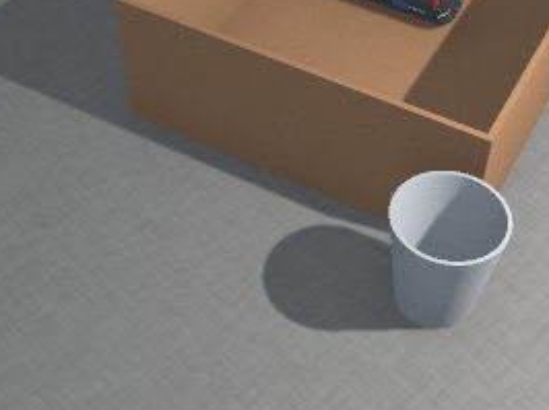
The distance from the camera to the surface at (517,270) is 72.8 centimetres.
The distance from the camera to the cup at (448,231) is 70.3 centimetres.
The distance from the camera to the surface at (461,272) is 62.8 centimetres.
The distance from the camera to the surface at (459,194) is 67.9 centimetres.
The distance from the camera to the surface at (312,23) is 90.7 centimetres.
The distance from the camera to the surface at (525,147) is 81.0 centimetres.
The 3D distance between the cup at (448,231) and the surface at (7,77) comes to 40.8 centimetres.
